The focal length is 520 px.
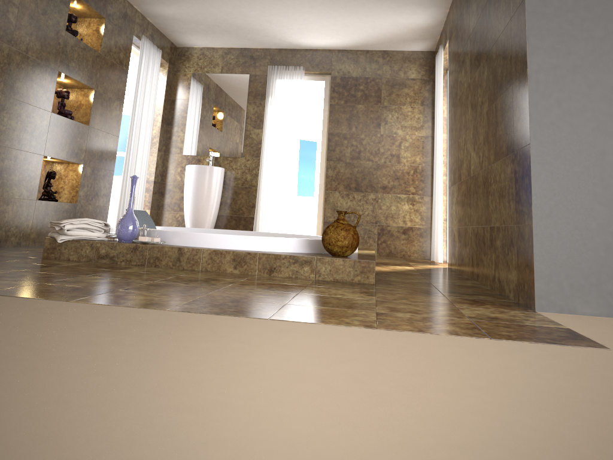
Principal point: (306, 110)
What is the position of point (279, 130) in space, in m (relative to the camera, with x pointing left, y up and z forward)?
(0.33, -0.25, 6.40)

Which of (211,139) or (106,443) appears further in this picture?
(211,139)

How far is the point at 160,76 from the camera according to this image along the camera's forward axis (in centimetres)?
658

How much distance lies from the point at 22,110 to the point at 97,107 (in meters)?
1.07

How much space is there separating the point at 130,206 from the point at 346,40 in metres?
3.71

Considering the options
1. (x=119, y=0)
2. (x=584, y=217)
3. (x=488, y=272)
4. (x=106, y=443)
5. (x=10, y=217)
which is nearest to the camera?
(x=106, y=443)

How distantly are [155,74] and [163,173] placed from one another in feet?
4.19

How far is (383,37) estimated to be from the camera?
607cm

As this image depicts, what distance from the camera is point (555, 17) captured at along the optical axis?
2445mm

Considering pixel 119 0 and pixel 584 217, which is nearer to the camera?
pixel 584 217

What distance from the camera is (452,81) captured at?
4.82 m

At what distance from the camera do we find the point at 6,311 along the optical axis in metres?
1.48

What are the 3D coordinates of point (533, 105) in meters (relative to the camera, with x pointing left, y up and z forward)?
(-1.04, 0.03, 2.37)

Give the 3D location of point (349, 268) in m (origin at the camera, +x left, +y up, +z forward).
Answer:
(-0.24, -0.88, 2.90)

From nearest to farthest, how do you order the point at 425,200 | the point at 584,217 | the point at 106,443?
the point at 106,443 → the point at 584,217 → the point at 425,200

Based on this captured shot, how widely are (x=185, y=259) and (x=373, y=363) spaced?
207 cm

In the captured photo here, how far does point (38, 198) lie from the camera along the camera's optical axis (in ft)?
15.0

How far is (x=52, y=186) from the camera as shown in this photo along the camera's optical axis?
4422 millimetres

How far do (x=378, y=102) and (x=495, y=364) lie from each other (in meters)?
5.19

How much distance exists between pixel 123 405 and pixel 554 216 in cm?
198

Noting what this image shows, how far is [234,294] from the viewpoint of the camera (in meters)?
2.09

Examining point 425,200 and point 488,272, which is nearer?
point 488,272

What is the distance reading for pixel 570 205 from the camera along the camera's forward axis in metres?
2.25
